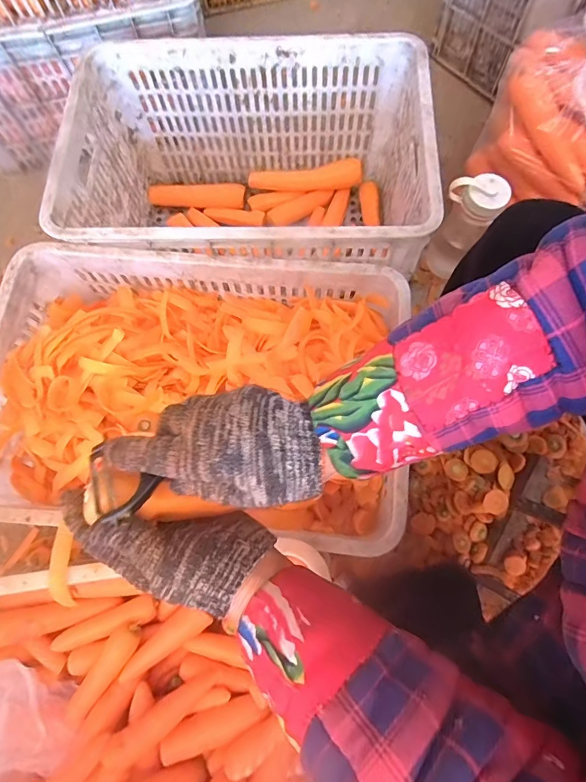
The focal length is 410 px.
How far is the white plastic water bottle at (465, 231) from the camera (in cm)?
73.5
